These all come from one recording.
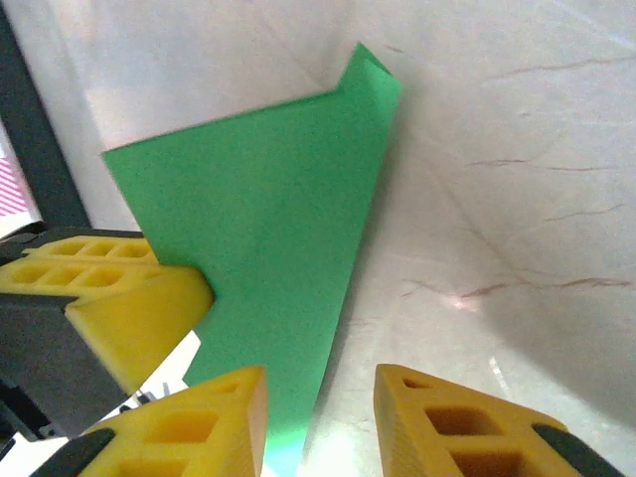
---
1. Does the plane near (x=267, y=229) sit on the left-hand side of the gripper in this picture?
Yes.
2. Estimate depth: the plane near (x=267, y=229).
11.5 cm.
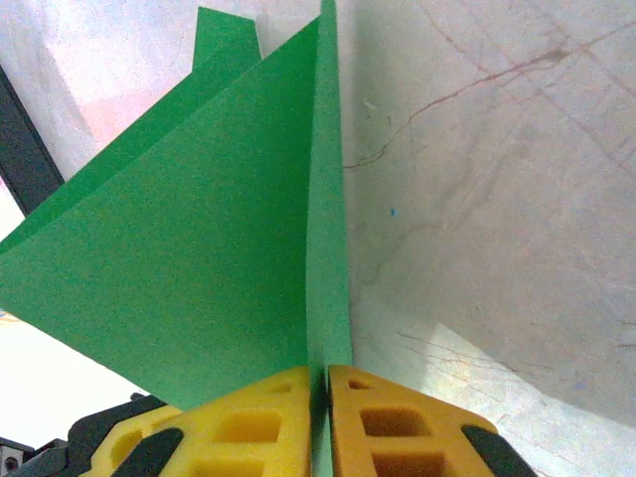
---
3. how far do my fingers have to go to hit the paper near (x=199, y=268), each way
Left 2.9 cm / up 2.5 cm / forward 1.3 cm.
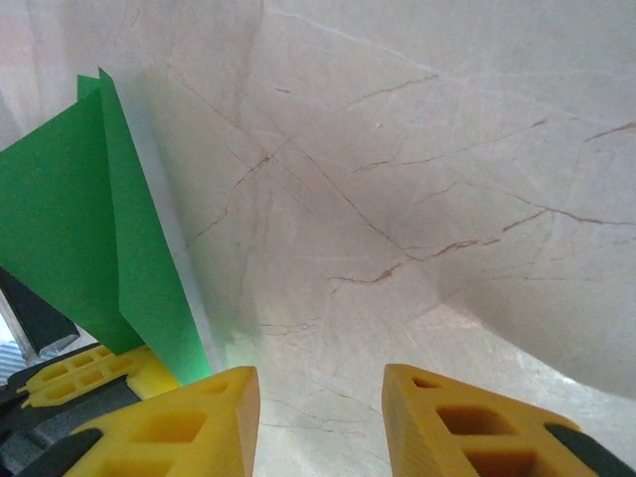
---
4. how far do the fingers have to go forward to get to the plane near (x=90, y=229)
8.7 cm.
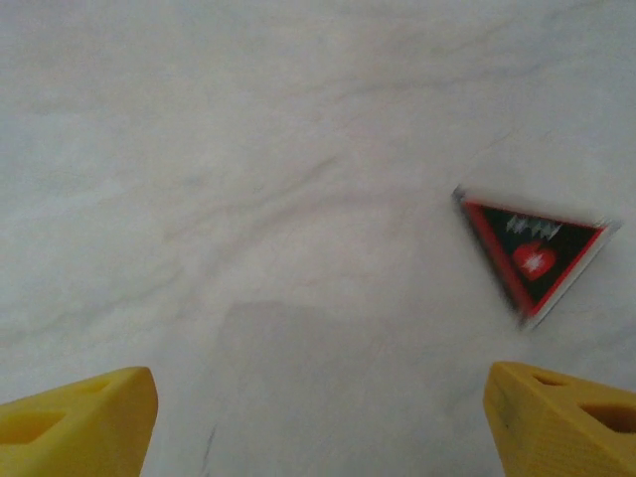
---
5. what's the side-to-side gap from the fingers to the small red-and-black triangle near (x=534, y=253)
Right 9.0 cm.
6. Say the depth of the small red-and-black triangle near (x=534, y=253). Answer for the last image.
16.1 cm.
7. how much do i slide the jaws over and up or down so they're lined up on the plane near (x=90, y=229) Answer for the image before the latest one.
Left 10.0 cm / up 0.2 cm.
